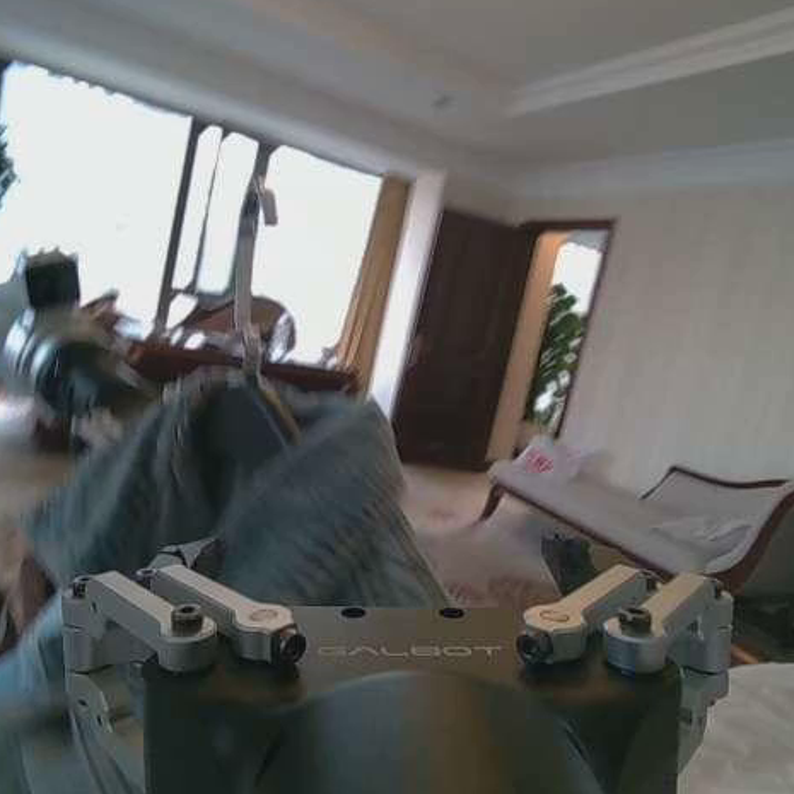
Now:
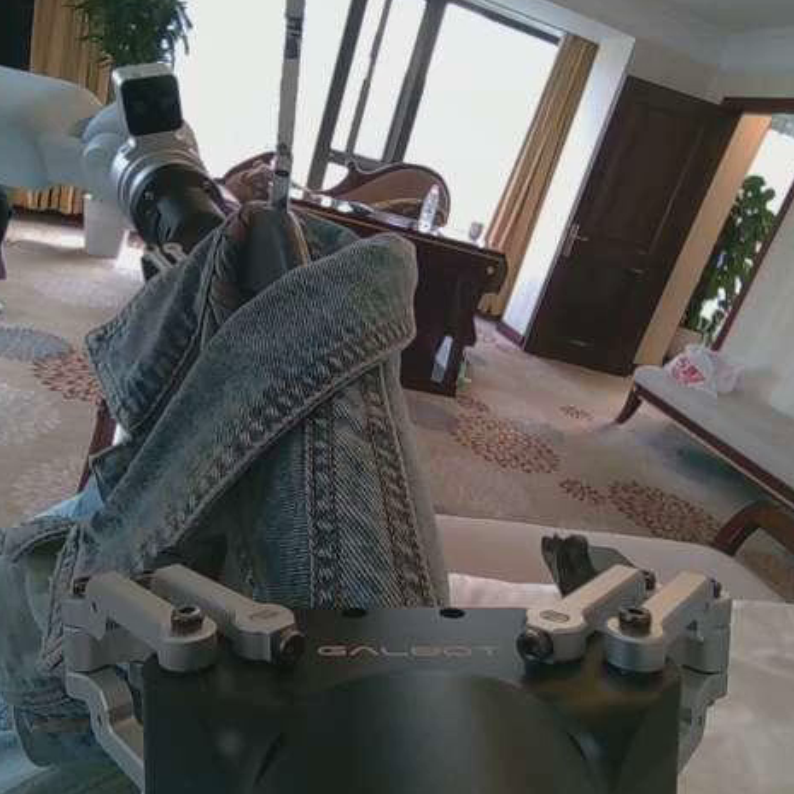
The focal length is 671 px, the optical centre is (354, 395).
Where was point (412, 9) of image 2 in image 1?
[245, 153]
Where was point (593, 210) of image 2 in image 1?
[430, 326]
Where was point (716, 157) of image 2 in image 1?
[524, 272]
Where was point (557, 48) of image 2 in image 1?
[380, 184]
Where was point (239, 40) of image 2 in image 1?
[74, 188]
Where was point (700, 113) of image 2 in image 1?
[505, 235]
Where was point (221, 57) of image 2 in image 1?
[55, 205]
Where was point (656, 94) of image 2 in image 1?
[468, 221]
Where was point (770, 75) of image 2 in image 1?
[557, 202]
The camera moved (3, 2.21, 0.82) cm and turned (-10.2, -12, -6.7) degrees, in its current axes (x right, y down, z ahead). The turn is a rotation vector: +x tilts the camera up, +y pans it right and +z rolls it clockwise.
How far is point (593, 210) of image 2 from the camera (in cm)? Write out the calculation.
Same point in image 1: (430, 326)
Lens distortion: small
With the camera's turn undone = (430, 326) rotated by (10.2, 12, 6.7) degrees = (599, 214)
Disparity in x = 599 - 593 = 6 px, too small to triangulate
Depth ~ 472.5 cm
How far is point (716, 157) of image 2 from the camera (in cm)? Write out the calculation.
Same point in image 1: (524, 272)
Lens distortion: small
With the camera's turn undone = (524, 272) rotated by (10.2, 12, 6.7) degrees = (721, 159)
Disparity in x = 721 - 716 = 5 px, too small to triangulate
Depth ~ 464.5 cm
